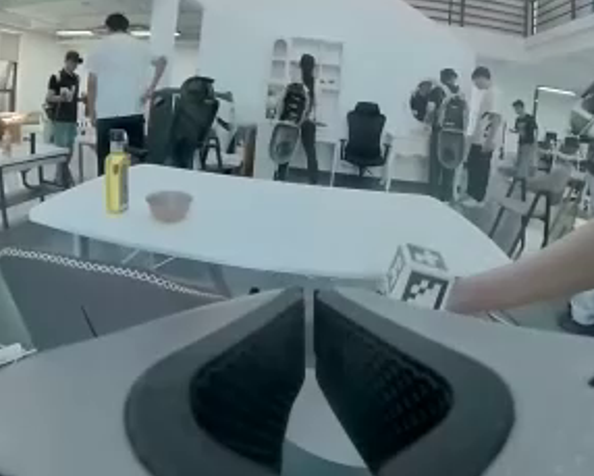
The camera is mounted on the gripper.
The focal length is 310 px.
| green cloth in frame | 0 |
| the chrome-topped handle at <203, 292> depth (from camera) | chrome-topped handle not found |
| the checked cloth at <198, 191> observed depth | not visible |
